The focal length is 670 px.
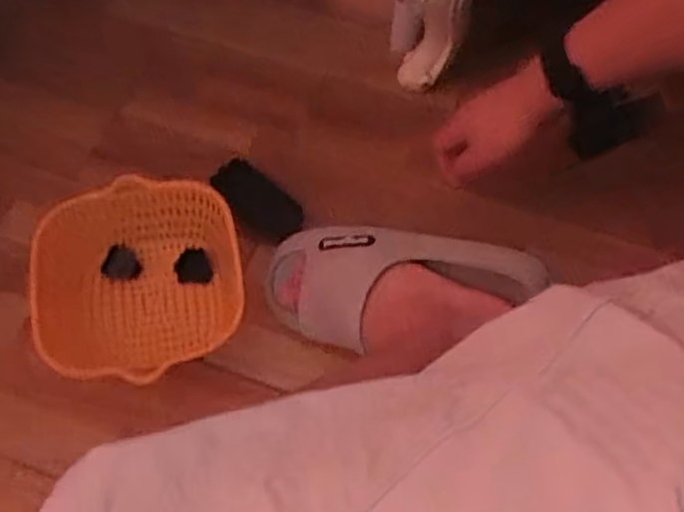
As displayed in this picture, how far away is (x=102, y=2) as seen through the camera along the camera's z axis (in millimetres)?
844

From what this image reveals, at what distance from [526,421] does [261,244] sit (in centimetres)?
48.1

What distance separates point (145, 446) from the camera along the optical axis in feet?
1.035

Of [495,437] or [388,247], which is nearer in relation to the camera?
[495,437]

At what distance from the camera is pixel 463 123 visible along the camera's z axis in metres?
0.567

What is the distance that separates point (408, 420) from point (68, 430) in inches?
17.54

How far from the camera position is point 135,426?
0.653 m

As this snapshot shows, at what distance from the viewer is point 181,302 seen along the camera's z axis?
2.276 feet

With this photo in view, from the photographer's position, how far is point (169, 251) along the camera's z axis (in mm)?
702

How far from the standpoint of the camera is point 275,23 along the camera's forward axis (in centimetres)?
89.4

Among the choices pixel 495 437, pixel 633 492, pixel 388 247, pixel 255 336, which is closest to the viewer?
pixel 633 492

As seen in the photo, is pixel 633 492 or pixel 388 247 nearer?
pixel 633 492

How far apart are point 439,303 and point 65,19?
0.641 metres

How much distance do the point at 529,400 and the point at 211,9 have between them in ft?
2.464

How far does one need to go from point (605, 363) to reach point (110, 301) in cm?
52.1

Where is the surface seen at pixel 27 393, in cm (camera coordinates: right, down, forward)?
(-30.5, 13.4, 65.0)

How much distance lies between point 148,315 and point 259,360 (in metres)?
0.124

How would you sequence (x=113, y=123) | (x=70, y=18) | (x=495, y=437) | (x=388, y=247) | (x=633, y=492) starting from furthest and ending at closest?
1. (x=70, y=18)
2. (x=113, y=123)
3. (x=388, y=247)
4. (x=495, y=437)
5. (x=633, y=492)

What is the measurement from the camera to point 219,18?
89.3cm

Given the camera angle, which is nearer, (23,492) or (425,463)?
(425,463)

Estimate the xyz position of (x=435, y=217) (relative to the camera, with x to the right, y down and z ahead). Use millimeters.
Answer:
(102, -42, 732)

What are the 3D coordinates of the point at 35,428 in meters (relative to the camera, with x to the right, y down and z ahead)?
(-0.293, 0.165, 0.641)

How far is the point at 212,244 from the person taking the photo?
0.702 metres
